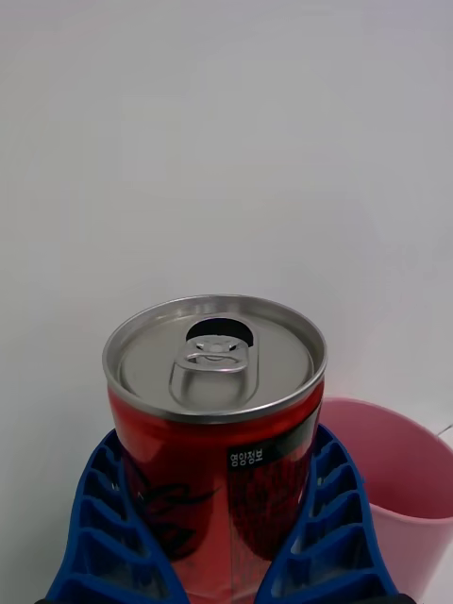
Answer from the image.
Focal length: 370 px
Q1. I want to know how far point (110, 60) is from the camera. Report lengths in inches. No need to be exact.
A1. That's 8 inches.

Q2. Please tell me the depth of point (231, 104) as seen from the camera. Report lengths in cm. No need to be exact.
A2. About 24 centimetres.

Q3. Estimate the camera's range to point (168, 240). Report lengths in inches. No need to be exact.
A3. It's roughly 10 inches from the lens.

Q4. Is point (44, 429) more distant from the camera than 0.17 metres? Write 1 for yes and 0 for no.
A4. 1

